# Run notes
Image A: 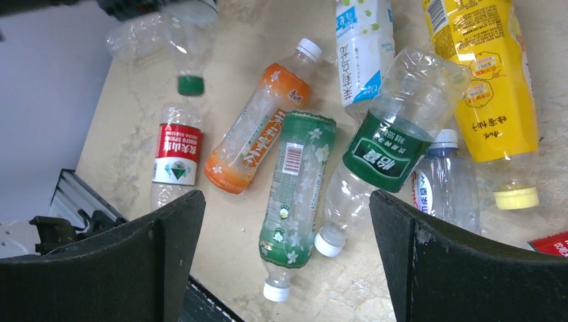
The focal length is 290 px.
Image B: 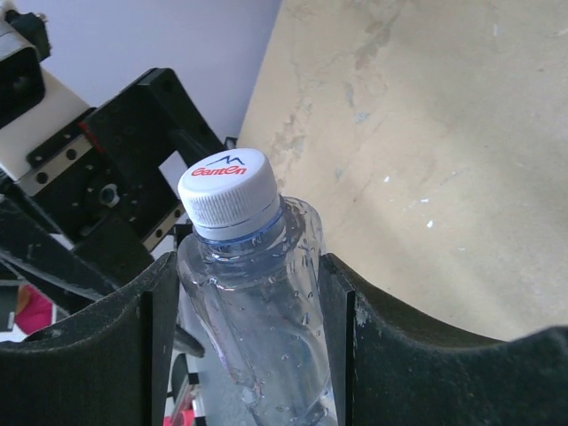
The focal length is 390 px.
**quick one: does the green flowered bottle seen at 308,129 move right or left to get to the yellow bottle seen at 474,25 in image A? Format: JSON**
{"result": "right"}

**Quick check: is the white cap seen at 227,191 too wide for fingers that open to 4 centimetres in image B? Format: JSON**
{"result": false}

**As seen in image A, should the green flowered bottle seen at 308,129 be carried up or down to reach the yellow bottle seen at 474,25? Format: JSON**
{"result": "up"}

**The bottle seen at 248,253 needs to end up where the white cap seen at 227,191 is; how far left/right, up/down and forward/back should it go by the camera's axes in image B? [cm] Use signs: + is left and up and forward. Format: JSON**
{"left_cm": 0.6, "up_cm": 1.9, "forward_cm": -0.9}

